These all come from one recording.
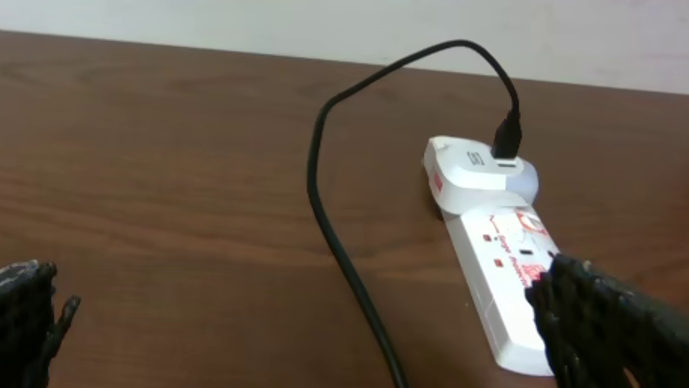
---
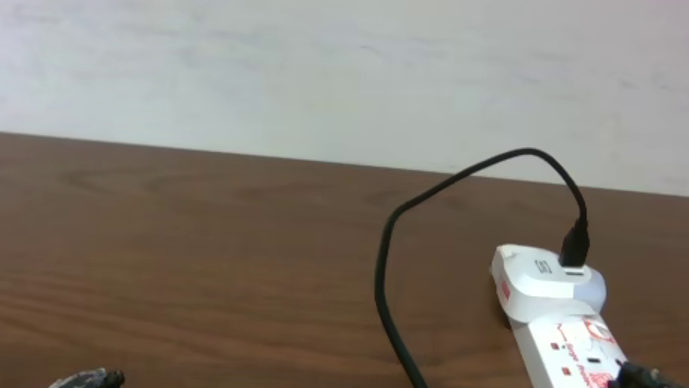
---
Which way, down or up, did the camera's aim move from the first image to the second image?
Up

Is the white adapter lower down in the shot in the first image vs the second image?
No

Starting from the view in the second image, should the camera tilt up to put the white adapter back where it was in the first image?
No

